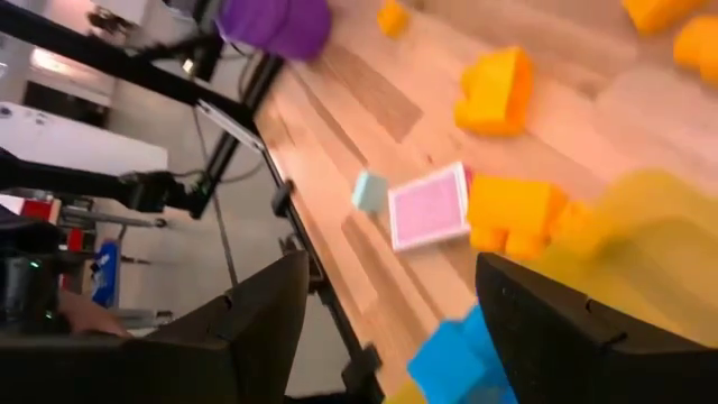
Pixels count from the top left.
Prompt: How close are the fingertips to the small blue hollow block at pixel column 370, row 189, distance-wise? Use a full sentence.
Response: The small blue hollow block at pixel column 370, row 189 is located 0.307 m from the end effector's fingertips.

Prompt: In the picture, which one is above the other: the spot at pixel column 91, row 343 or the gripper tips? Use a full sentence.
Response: The gripper tips appear above the spot at pixel column 91, row 343 in the picture.

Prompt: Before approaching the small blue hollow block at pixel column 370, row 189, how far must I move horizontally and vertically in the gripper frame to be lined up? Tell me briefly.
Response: Go 0.001 m right and 0.075 m down.

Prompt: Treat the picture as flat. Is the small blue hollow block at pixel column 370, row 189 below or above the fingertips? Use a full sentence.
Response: In the picture, the small blue hollow block at pixel column 370, row 189 is above the fingertips.

